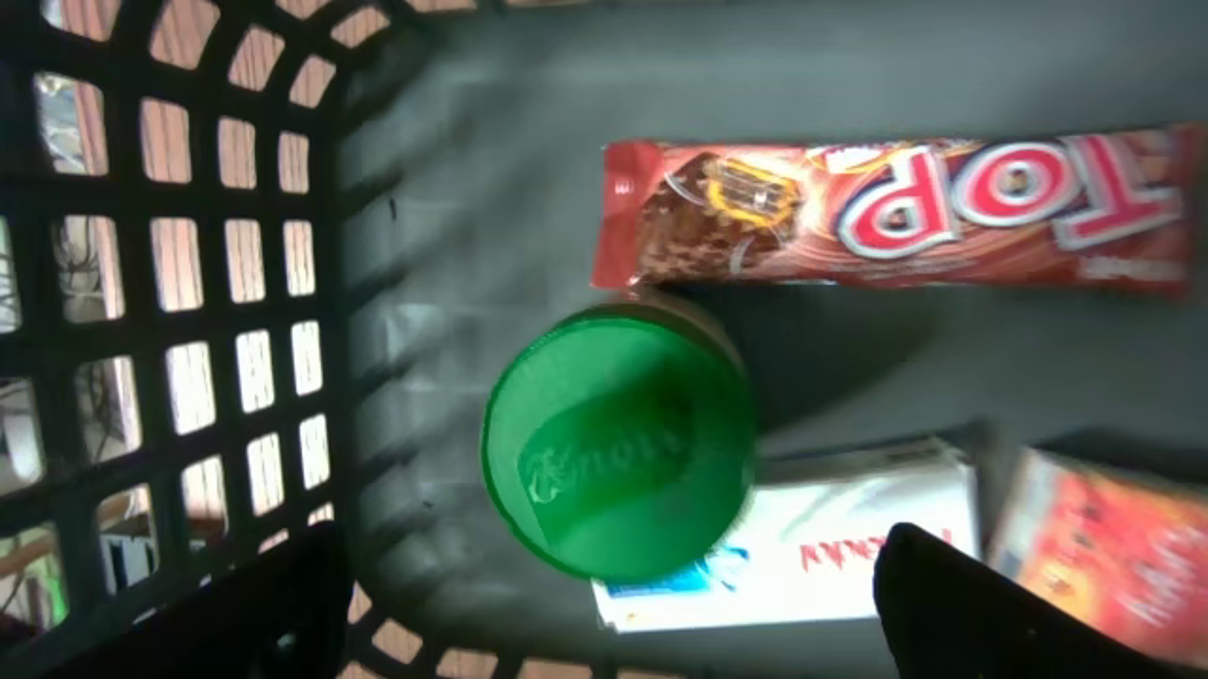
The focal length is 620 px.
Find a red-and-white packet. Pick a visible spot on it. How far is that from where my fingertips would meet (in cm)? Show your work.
Where the fingertips would meet: pixel (601, 557), depth ≈ 9.5 cm
Red-and-white packet: pixel (1054, 210), depth ≈ 17.4 cm
Ahead = object depth - fingertip depth = 17.4 - 9.5 = 7.9 cm
Right of the fingertips ≈ 12.9 cm
Down from the fingertips ≈ -7.1 cm
Distance = √(ahead² + right² + down²) = √(7.9² + 12.9² + (-7.1)²) = 16.7 cm
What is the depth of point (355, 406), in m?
0.24
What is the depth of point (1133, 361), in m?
0.20
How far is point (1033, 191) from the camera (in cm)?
17.4
